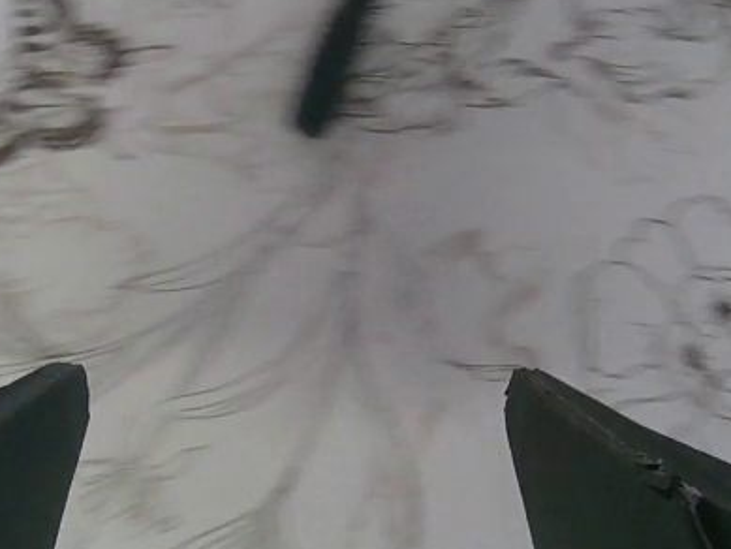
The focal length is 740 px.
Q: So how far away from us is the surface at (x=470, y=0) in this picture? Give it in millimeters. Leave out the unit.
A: 278
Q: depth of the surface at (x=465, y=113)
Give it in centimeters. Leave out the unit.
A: 27
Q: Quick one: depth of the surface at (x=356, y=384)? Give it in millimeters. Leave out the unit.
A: 242
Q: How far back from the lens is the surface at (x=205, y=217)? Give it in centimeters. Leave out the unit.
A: 26
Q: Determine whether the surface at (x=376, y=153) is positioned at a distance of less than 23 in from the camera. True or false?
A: True.
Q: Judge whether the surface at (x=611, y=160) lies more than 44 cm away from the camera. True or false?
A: False.
